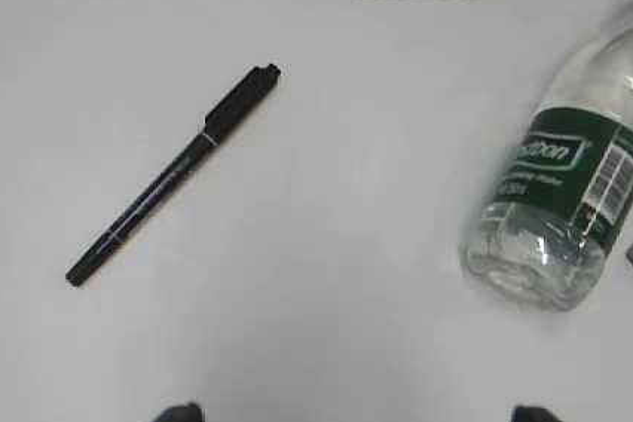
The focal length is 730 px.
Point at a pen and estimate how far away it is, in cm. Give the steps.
Pixel: (174, 173)
Edges: (66, 280), (275, 67)
Apparent span = √((275 − 66)² + (280 − 67)²) = 298 px
Actual span ≈ 13.9 cm
Depth = focal length × actual span ÷ apparent span = 730 × 13.9 ÷ 298 = 34.1 cm
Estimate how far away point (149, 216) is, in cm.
33.8
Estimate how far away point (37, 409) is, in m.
0.320
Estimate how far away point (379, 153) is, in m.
0.364
